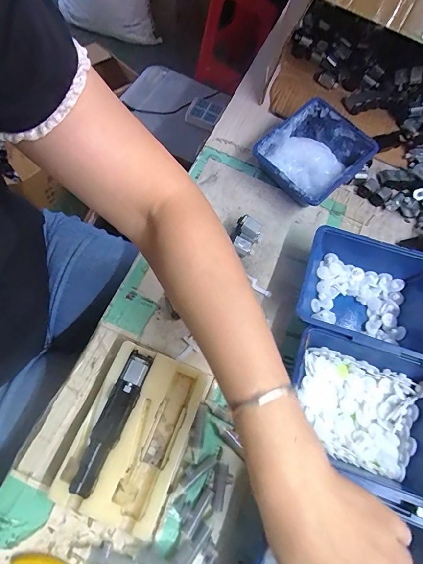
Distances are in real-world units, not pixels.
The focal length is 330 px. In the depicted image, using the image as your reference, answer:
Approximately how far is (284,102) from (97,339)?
0.45 m

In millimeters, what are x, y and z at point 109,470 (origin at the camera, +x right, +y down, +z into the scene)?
(-86, 158, 275)

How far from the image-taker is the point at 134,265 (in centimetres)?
36.6

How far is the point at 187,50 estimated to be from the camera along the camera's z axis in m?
1.40

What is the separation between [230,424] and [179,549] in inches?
4.09

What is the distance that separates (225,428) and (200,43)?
1.49 m

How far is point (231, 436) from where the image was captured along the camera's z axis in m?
0.31

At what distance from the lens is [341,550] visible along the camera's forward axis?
7.27 inches

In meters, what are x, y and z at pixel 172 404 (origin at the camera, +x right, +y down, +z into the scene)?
(-0.037, 0.116, 0.309)

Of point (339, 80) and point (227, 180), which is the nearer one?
point (227, 180)

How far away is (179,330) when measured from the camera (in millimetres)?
347

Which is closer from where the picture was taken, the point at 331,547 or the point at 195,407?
the point at 331,547

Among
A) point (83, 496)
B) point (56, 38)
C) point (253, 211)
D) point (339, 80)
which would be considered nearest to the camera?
point (56, 38)

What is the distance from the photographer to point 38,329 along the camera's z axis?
406 mm

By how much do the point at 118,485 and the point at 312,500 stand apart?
0.552 ft

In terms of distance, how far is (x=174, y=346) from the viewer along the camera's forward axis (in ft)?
1.11

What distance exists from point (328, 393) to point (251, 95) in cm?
43.8

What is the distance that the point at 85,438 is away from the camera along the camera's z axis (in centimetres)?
28.2

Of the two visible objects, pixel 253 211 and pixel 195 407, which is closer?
pixel 195 407

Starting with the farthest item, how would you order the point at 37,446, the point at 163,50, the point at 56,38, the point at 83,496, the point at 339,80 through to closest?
the point at 163,50 → the point at 339,80 → the point at 37,446 → the point at 83,496 → the point at 56,38

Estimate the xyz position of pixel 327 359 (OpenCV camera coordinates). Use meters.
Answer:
(0.118, 0.078, 0.332)

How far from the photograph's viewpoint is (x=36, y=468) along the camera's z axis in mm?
285

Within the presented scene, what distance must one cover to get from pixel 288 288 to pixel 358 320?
0.283ft
